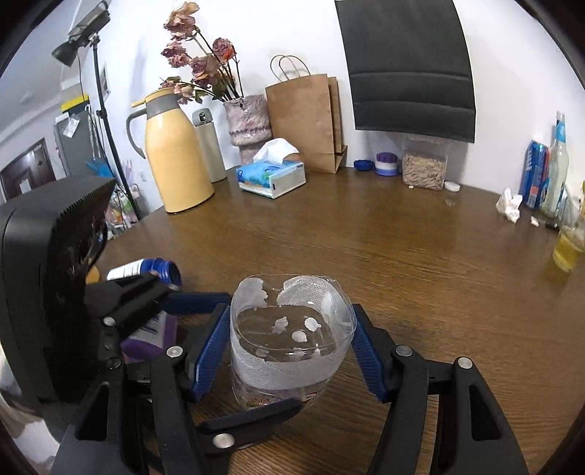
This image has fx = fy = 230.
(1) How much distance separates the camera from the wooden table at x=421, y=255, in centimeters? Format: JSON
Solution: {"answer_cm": 25.0}
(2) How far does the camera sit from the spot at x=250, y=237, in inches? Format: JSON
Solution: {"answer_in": 13.6}
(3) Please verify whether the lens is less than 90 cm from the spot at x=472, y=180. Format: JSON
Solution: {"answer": true}
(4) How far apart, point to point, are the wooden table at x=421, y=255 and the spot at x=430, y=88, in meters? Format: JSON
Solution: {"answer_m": 0.300}
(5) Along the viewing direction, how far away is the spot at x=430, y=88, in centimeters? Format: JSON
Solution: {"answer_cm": 25.8}
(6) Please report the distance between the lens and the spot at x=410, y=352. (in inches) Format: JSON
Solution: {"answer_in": 2.8}
